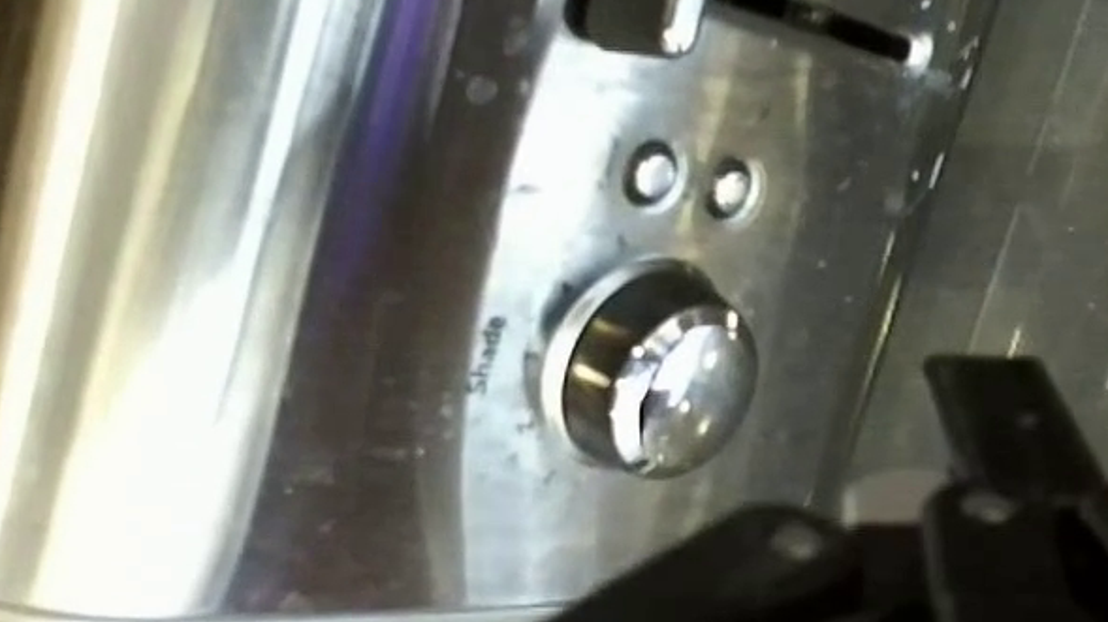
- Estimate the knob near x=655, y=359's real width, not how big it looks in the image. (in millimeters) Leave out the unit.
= 36
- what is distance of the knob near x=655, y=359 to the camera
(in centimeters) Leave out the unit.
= 23.2
